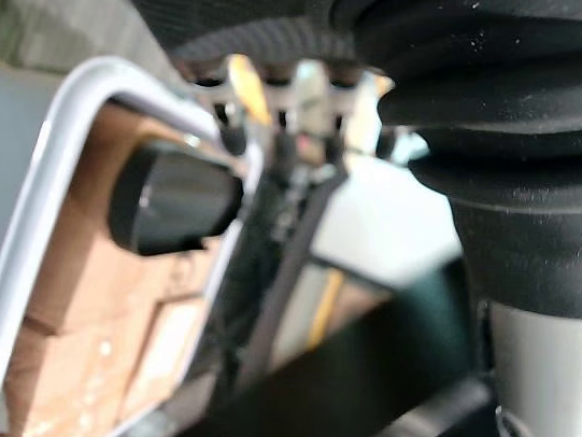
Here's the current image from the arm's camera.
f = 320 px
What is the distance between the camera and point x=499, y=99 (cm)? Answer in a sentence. From where the picture was taken, point x=499, y=99 is about 5.1 centimetres away.
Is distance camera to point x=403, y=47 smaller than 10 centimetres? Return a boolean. True
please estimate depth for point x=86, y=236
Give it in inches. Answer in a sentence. Measured from the camera, point x=86, y=236 is 14.1 inches away.
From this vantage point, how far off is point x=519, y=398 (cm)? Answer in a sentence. Relative to the camera, point x=519, y=398 sits at a depth of 8.6 centimetres.
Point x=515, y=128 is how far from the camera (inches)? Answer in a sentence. In this image, the depth of point x=515, y=128 is roughly 2.1 inches.
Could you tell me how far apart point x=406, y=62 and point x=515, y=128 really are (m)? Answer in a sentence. The straight-line distance between point x=406, y=62 and point x=515, y=128 is 0.024 metres.
